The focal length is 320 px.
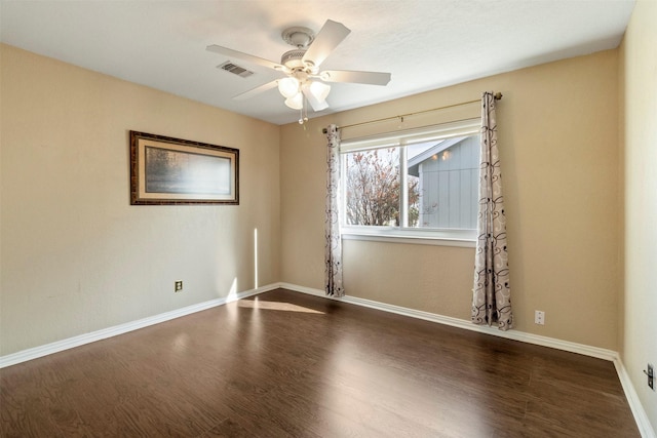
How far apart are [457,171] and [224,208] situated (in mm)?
2846

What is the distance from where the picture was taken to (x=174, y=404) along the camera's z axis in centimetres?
198

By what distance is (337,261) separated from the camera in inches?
159

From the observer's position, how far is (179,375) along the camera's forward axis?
7.60 feet

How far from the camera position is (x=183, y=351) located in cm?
271

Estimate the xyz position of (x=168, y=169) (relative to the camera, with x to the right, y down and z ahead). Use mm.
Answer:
(-1765, -545, 3486)

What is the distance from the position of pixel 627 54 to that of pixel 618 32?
0.20 metres

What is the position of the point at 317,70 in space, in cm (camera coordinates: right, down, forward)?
(-7, -103, 218)

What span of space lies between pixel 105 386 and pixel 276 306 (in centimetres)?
197

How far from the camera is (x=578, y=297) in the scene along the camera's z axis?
2.63m

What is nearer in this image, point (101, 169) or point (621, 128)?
point (621, 128)

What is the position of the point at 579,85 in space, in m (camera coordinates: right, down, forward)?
(2.06, -1.10, 2.59)

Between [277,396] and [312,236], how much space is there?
8.43 ft

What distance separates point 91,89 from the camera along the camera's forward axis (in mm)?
2896

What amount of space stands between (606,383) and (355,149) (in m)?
3.20

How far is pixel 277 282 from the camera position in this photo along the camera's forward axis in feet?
15.9

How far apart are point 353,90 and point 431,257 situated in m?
1.99

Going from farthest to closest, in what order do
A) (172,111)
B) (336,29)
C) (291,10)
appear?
1. (172,111)
2. (291,10)
3. (336,29)

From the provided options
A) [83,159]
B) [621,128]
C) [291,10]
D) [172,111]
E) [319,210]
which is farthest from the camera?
[319,210]

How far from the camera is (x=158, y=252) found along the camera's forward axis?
3441 mm

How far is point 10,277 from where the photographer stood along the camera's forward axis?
2.49m

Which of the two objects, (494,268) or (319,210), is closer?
(494,268)

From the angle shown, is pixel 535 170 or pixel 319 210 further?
pixel 319 210
